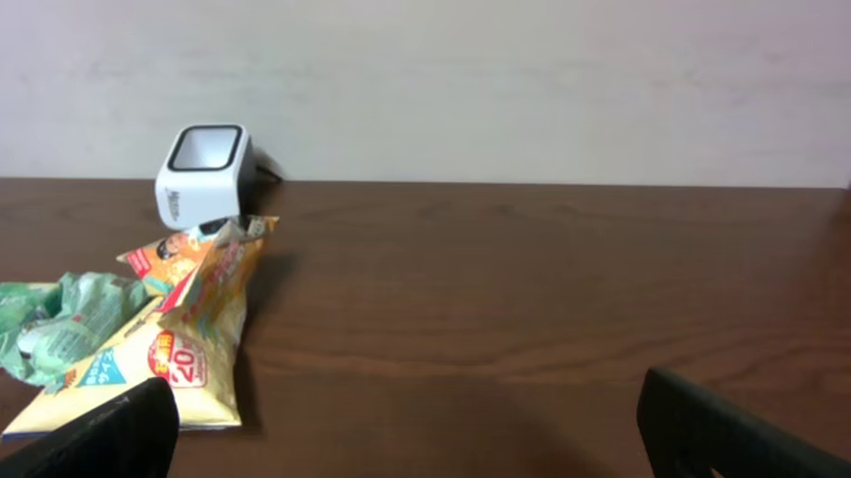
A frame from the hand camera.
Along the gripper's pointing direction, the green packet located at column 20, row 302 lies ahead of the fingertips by 21.9 cm.
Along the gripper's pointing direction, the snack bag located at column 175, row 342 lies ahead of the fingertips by 14.4 cm.
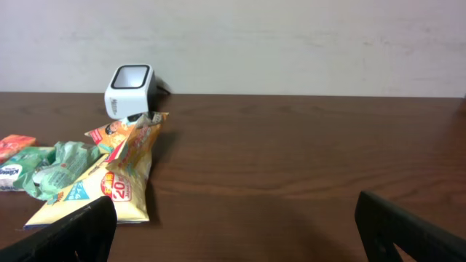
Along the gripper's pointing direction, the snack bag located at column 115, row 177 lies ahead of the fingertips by 14.4 cm.
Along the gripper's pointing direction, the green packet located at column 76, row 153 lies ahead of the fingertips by 22.7 cm.
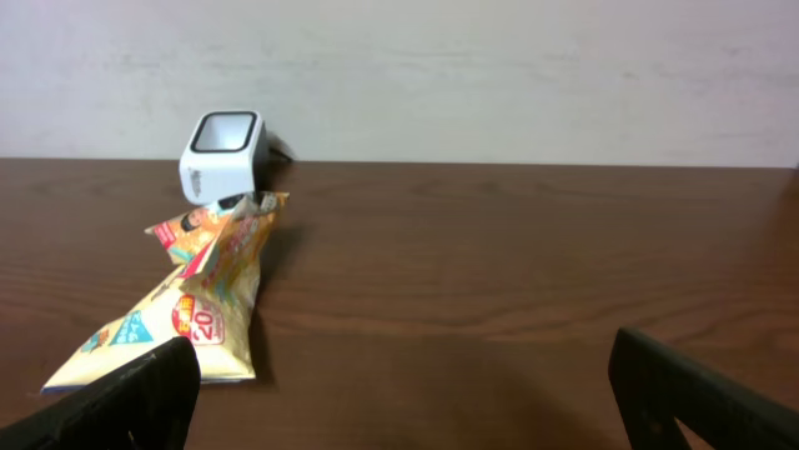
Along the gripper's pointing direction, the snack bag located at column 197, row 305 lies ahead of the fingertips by 14.4 cm.
